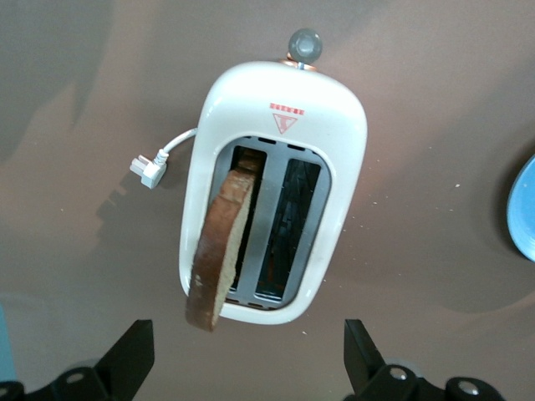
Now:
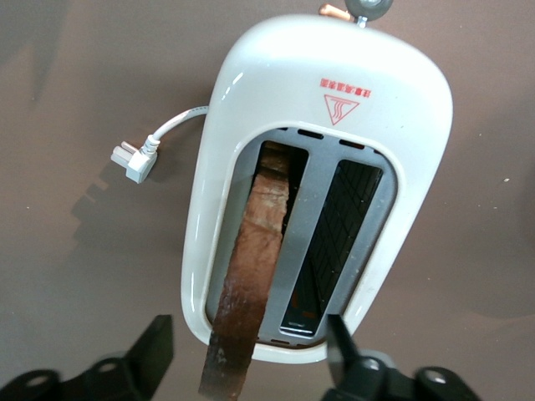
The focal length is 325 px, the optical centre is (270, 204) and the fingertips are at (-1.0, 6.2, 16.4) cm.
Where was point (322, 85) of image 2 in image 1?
[270, 107]
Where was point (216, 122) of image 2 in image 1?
[203, 132]
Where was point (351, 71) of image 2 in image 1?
[289, 98]
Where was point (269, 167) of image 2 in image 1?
[244, 167]
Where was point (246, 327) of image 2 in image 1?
[214, 259]
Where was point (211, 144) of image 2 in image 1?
[199, 148]
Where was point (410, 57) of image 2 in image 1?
[332, 88]
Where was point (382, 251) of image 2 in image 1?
[326, 227]
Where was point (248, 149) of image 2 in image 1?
[225, 152]
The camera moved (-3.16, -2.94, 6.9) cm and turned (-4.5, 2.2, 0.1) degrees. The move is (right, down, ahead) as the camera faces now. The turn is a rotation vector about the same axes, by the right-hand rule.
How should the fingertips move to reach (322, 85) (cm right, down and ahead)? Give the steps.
In image 1: (270, 107)
Lens distortion: small
With the camera's turn undone = (270, 107) rotated by (4.5, -2.2, -0.1) degrees = (257, 78)
Parallax in x = 257 - 322 = -65 px
Pixels from centre = 257 - 270 = -13 px
Depth = (focal length * move right - pixels from centre * move ahead) / parallax = (325 * (-3.16) - (-13) * 6.9) / (-65) = (-1027 - (-89.7)) / (-65) = -937.3 / (-65) = 14.4 cm
Right of the camera = (x - centre x) * depth / focal length = (322 - 270) * 14.4 / 325 = 2.3 cm
Down from the camera = (y - centre y) * depth / focal length = (85 - 204) * 14.4 / 325 = -5.3 cm
Offset = (right, down, depth) - fingertips = (2.3, -5.3, 14.4) - (-1.0, 6.2, 16.4) = (3.3, -11.5, -2.0) cm
Between the fingers? no
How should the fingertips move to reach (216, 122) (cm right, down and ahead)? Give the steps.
In image 1: (203, 132)
Lens distortion: small
With the camera's turn undone = (203, 132) rotated by (4.5, -2.2, -0.1) degrees = (188, 104)
Parallax in x = 188 - 216 = -28 px
Pixels from centre = 188 - 270 = -82 px
Depth = (focal length * move right - pixels from centre * move ahead) / parallax = (325 * (-3.16) - (-82) * 6.9) / (-28) = (-1027 - (-565.8)) / (-28) = -461.2 / (-28) = 16.5 cm
Right of the camera = (x - centre x) * depth / focal length = (216 - 270) * 16.5 / 325 = -2.7 cm
Down from the camera = (y - centre y) * depth / focal length = (122 - 204) * 16.5 / 325 = -4.2 cm
Offset = (right, down, depth) - fingertips = (-2.7, -4.2, 16.5) - (-1.0, 6.2, 16.4) = (-1.7, -10.4, 0.1) cm
Between the fingers? no
